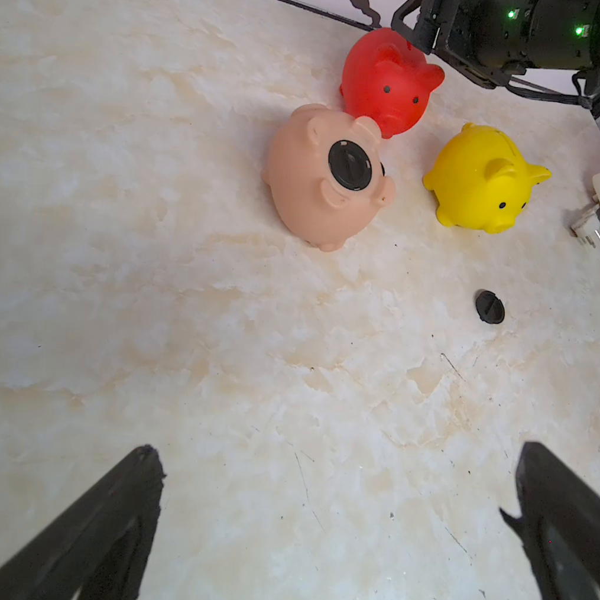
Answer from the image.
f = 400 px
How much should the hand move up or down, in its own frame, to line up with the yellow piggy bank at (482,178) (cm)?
down 4.6 centimetres
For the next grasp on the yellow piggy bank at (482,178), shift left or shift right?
right
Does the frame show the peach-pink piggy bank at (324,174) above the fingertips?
yes
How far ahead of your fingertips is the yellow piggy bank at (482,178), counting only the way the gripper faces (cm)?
approx. 34.8 centimetres
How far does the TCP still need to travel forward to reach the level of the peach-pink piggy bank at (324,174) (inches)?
approx. 9.8 inches
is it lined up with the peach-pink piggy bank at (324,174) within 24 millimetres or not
yes
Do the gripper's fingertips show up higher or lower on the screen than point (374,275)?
lower
